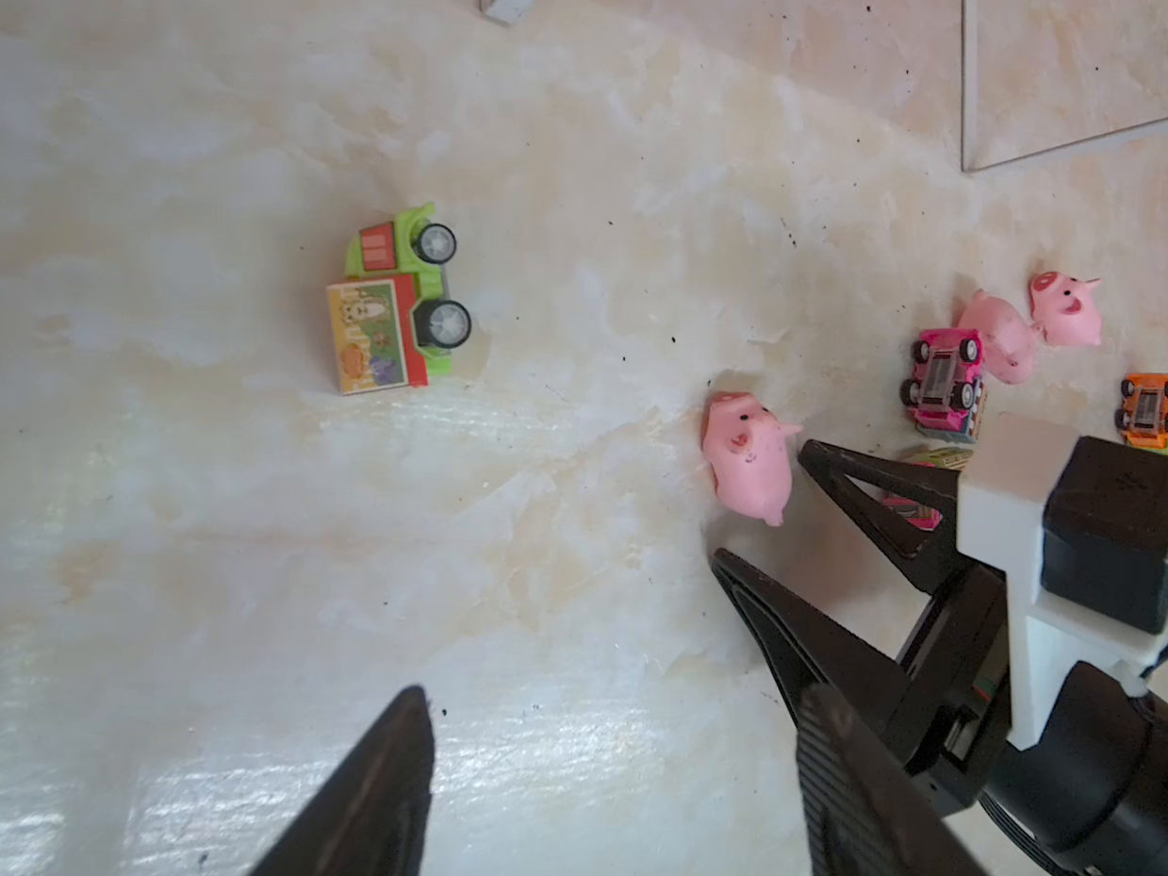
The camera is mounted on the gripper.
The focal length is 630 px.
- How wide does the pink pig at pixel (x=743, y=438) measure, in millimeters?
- about 35 mm
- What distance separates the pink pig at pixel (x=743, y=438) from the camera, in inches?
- about 9.9 in
